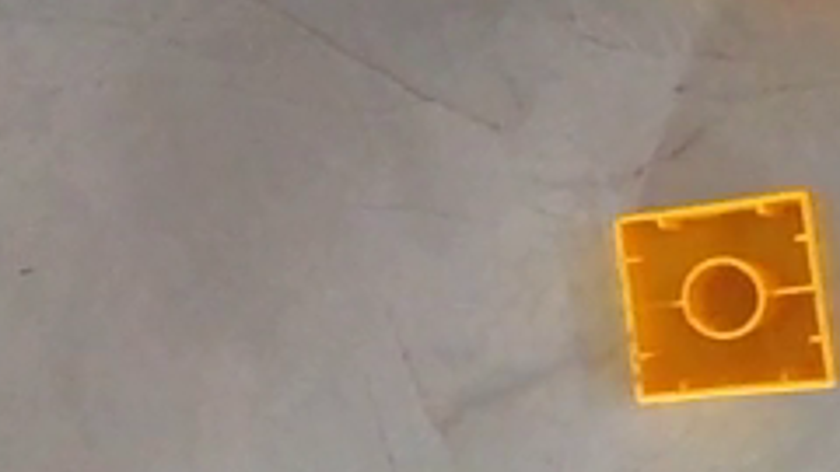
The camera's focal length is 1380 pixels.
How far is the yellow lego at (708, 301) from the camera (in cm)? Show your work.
Actual size ≈ 3.1 cm
Endpoints: (628, 312), (822, 286)
Apparent size = sqrt((822 - 628)^2 + (312 - 286)^2) = 196 px
Distance = focal length * actual size / apparent size = 1380 * 3.1 / 196 = 21.8 cm
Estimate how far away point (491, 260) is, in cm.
23.2
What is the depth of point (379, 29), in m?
0.232
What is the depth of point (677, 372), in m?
0.226
